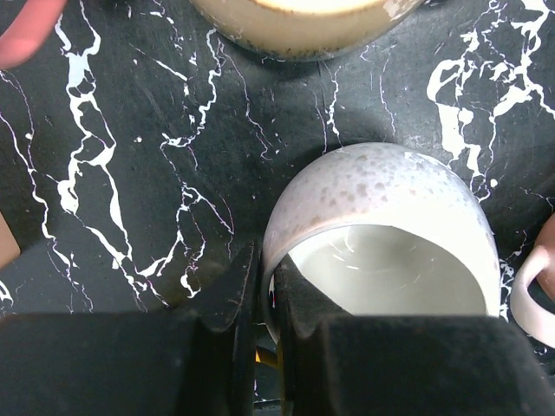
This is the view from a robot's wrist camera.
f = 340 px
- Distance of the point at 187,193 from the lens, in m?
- 0.196 meters.
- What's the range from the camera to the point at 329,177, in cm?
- 12.1 centimeters.
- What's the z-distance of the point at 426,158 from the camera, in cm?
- 13.0 centimeters.
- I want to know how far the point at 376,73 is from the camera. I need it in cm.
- 17.0 centimeters.
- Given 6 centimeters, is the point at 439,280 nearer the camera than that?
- No.
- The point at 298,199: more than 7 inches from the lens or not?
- No.
